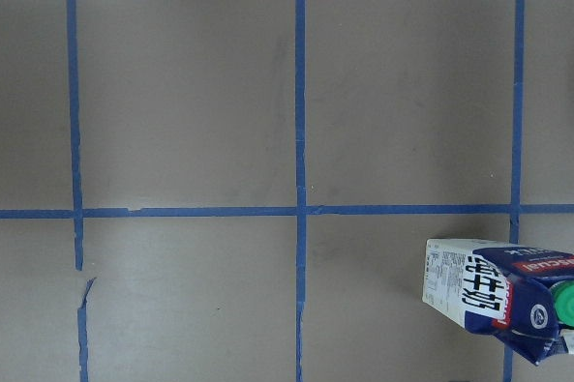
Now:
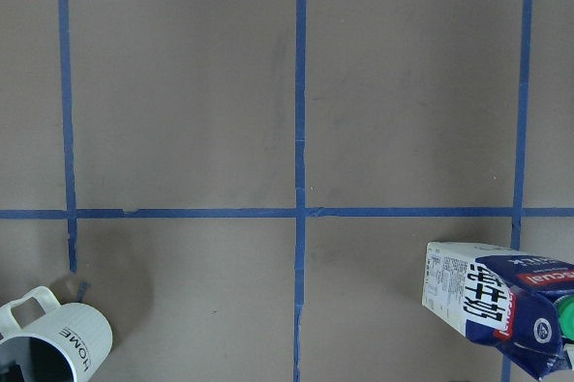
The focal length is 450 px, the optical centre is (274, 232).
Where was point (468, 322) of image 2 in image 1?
[467, 313]
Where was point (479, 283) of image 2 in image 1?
[477, 274]
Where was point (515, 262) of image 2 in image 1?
[511, 252]
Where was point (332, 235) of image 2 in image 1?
[333, 233]
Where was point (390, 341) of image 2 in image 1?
[391, 338]
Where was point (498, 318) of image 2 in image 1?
[496, 308]
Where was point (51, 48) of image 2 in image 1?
[59, 53]
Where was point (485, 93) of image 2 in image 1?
[480, 93]
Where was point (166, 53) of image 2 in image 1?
[170, 57]
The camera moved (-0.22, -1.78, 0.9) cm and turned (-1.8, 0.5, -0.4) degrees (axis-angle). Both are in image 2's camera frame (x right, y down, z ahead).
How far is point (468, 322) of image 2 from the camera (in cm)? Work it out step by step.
In image 1: (467, 313)
Lens distortion: small
With the camera's turn undone = (467, 313) rotated by (1.8, -0.5, 0.4) degrees = (461, 300)
Parallax in y = 300 - 322 = -22 px
Pixels from centre = 300 - 232 = 68 px
Depth = (focal length × move down - pixels from centre × move ahead) / parallax = (450 × (-1.78) - 68 × 0.9) / (-22) = (-801 - 61.2) / (-22) = -862.2 / (-22) = 39.2 cm
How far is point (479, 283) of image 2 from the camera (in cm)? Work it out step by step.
In image 1: (477, 274)
Lens distortion: small
With the camera's turn undone = (477, 274) rotated by (1.8, -0.5, 0.4) degrees = (472, 261)
Parallax in y = 261 - 283 = -22 px
Pixels from centre = 261 - 232 = 29 px
Depth = (focal length × move down - pixels from centre × move ahead) / parallax = (450 × (-1.78) - 29 × 0.9) / (-22) = (-801 - 26.1) / (-22) = -827.1 / (-22) = 37.6 cm
